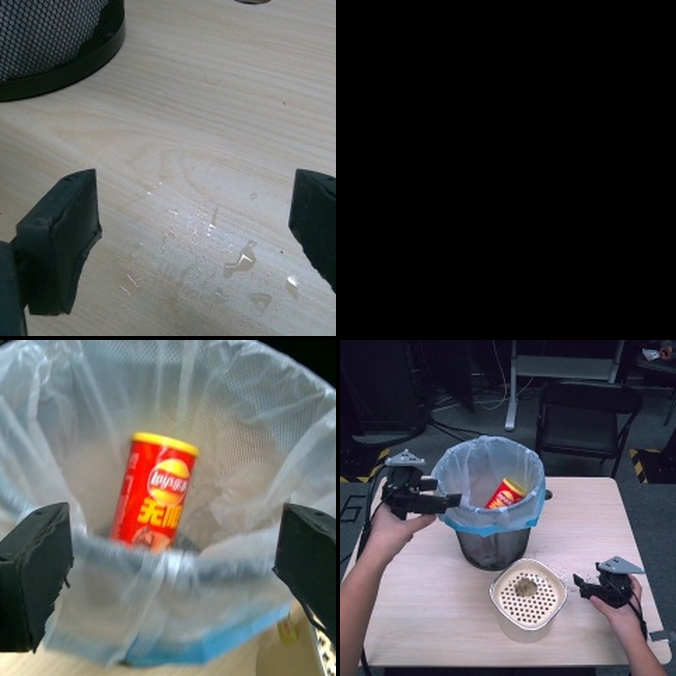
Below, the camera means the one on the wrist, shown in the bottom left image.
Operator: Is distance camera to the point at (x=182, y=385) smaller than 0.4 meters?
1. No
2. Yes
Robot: 2.
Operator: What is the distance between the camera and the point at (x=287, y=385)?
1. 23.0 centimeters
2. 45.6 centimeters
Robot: 1.
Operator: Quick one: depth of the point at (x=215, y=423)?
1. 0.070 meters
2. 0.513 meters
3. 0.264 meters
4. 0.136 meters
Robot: 3.
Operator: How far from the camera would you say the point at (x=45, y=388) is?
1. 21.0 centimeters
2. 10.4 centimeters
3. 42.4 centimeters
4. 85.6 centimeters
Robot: 1.
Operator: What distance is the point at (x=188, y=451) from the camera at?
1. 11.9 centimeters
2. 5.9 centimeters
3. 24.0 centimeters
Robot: 3.
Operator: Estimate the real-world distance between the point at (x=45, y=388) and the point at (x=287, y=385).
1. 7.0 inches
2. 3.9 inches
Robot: 1.
